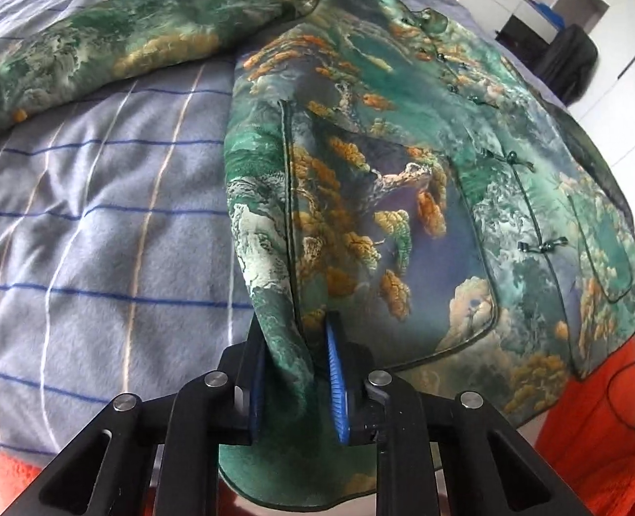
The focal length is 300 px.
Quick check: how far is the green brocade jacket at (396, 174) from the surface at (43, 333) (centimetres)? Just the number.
22.3

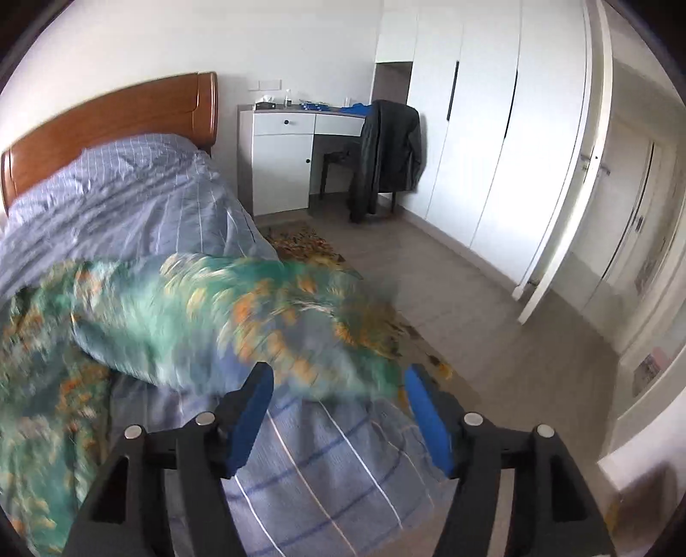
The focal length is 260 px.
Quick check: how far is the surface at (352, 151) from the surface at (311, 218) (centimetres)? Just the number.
60.3

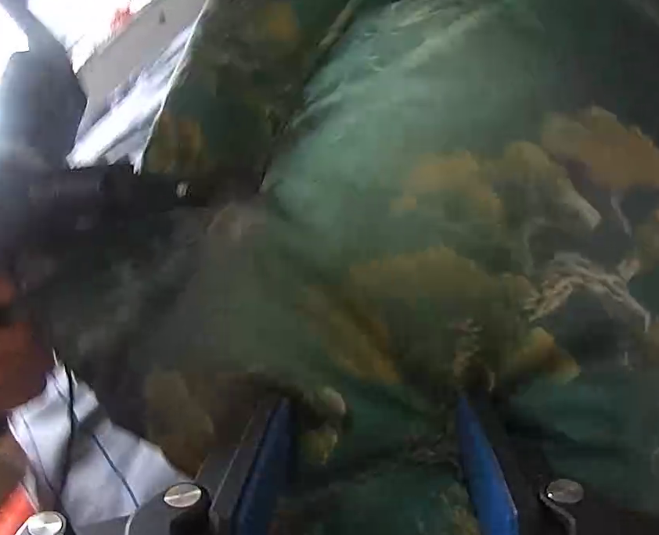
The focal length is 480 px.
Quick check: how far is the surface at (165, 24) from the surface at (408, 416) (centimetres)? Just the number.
225.5

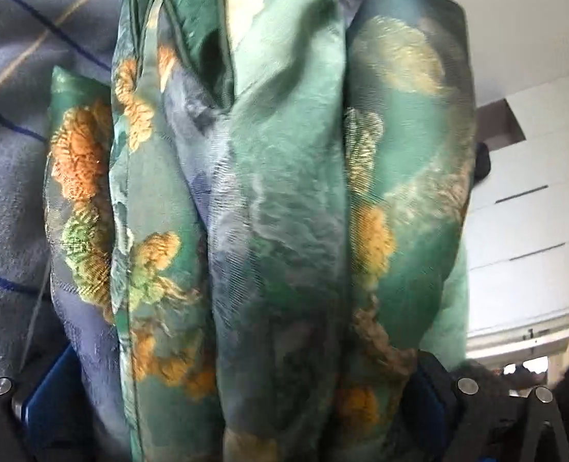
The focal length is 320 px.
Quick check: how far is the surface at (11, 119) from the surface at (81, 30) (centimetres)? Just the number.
5.4

